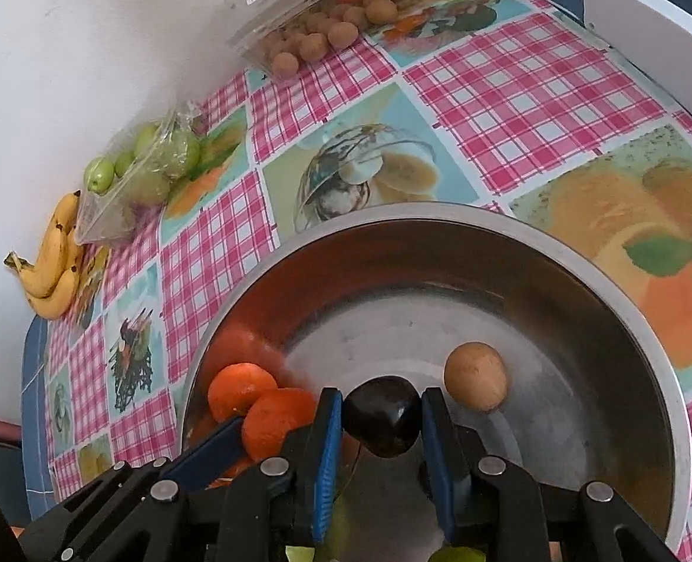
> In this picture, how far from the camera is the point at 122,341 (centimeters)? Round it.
30 cm
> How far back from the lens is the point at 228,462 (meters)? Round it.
0.14 m
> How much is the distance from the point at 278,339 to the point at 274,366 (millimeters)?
15 mm
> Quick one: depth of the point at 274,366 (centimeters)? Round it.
19 cm
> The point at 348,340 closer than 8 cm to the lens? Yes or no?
no
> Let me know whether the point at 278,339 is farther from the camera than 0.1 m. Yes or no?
yes
